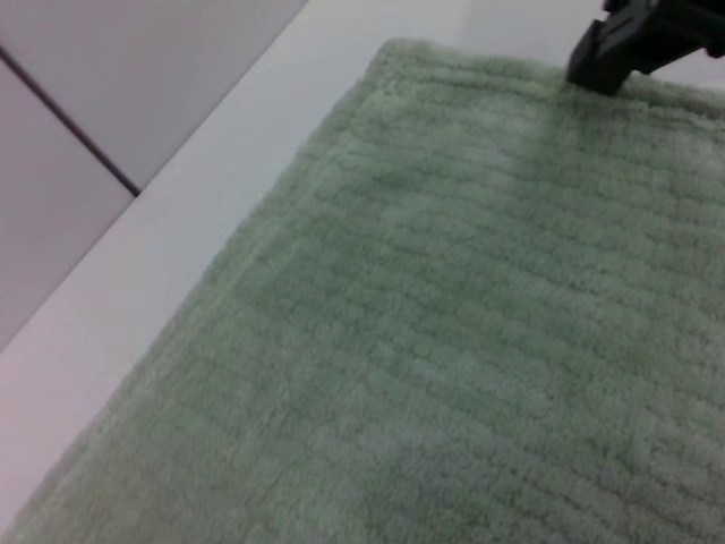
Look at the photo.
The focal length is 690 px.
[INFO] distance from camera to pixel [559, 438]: 200mm
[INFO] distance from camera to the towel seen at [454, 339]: 228mm
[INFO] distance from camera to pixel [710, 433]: 187mm
